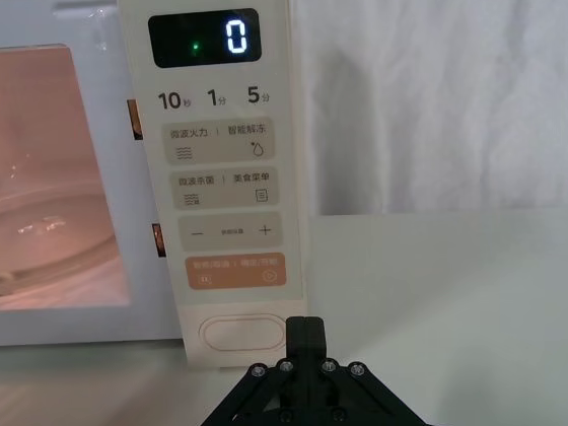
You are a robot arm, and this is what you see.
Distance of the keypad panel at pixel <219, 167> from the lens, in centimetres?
21.3 centimetres
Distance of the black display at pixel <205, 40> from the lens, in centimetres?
19.0 centimetres
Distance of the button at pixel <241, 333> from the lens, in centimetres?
25.3 centimetres
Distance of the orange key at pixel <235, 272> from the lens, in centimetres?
23.6 centimetres
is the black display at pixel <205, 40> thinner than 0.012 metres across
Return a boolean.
false
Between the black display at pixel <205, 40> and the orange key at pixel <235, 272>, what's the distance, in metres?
0.129 metres
